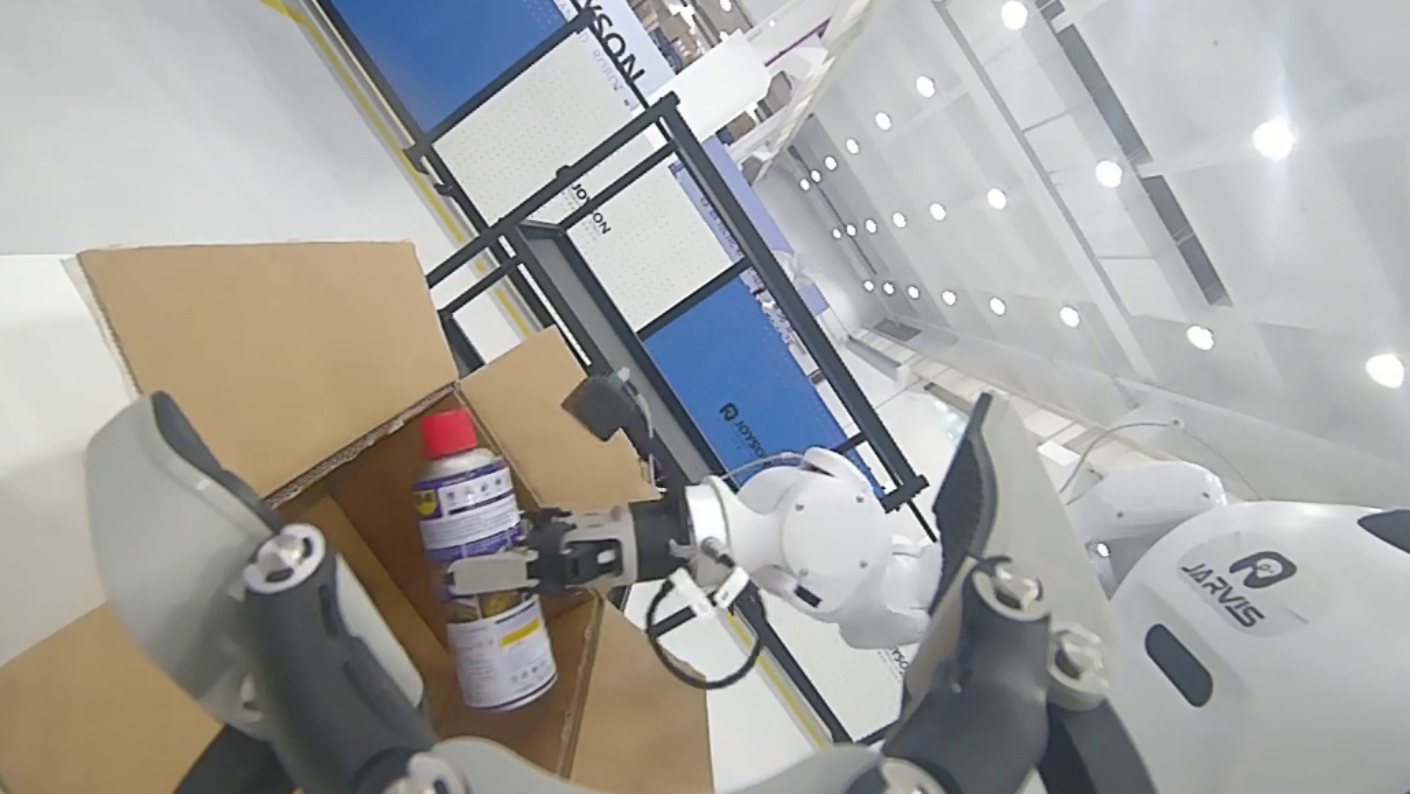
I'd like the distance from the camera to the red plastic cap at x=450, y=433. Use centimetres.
41 cm.
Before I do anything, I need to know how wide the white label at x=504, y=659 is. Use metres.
0.06 m.
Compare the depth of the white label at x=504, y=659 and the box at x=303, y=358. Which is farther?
The white label.
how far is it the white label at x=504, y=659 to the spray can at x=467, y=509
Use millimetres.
94 mm.
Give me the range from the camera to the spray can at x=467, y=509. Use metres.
0.40 m.
